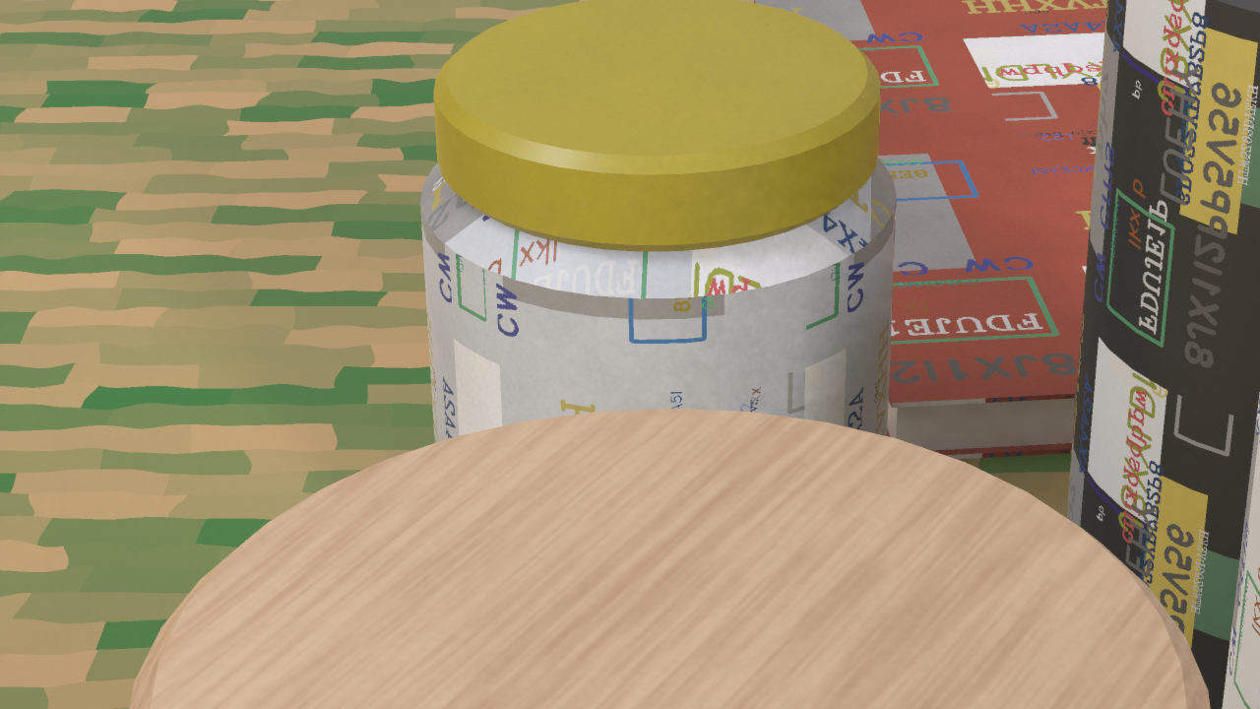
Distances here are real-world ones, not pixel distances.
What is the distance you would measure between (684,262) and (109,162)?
10.79 inches

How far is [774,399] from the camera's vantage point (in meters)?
0.375

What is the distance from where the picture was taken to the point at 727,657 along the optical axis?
18.2cm

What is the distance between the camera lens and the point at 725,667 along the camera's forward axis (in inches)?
7.12

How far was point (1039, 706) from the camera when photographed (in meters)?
0.176

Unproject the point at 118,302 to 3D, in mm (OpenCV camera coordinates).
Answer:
(-108, -11, 539)

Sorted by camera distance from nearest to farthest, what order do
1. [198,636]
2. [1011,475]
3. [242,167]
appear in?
1. [198,636]
2. [1011,475]
3. [242,167]

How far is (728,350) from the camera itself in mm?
368

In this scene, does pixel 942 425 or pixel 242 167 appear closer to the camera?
pixel 942 425

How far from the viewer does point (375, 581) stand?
0.627 ft

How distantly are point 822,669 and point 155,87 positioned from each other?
1.608 ft

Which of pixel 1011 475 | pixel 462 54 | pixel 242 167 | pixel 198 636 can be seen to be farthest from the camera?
pixel 242 167

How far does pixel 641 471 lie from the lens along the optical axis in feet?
0.671

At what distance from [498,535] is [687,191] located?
0.167 meters

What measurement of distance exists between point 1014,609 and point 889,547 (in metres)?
0.012

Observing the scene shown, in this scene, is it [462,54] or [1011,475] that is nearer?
[462,54]

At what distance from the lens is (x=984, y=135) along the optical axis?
1.894 ft

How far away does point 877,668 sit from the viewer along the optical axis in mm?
180

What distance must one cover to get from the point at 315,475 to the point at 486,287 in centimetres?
11.5

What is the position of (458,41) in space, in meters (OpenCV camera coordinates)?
(-0.045, -0.082, 0.667)

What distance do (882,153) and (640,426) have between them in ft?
1.203

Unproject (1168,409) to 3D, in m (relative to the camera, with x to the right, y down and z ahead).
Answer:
(0.075, 0.008, 0.354)

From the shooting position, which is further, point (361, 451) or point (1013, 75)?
point (1013, 75)
